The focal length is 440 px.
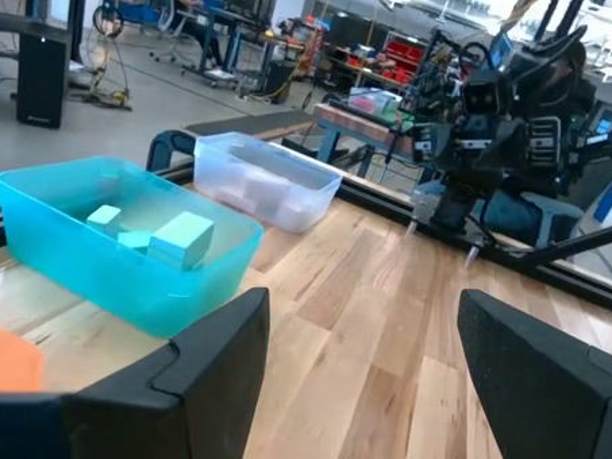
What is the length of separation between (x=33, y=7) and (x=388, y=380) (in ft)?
13.72

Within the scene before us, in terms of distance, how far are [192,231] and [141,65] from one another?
18.121ft

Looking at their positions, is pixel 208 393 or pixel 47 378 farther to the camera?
pixel 47 378

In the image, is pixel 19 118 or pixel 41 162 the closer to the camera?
pixel 41 162

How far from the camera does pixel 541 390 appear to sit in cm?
7.0

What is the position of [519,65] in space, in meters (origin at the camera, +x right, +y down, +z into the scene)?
(0.272, -0.209, 0.541)

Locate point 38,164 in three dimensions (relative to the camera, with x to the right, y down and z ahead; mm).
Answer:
(-1447, -355, 2455)

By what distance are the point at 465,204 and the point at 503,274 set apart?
126 mm

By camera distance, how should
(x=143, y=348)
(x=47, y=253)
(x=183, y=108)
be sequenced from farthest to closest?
(x=183, y=108) > (x=47, y=253) > (x=143, y=348)

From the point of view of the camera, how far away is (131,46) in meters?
5.38

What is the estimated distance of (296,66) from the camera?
4.87 meters

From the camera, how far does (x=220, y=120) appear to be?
14.264 feet

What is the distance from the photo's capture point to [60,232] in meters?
0.33

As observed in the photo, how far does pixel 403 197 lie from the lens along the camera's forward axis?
2.706 ft

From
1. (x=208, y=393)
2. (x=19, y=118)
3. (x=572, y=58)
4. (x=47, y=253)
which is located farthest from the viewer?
(x=19, y=118)

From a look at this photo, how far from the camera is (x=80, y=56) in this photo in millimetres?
4194

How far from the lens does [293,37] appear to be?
4.79 meters

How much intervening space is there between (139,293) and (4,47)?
164.31 inches

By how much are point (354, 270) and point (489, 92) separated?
0.29 meters

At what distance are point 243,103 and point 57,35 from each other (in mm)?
2348

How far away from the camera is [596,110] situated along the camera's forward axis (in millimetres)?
533

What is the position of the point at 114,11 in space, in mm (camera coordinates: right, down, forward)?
(-1981, -2262, 4660)
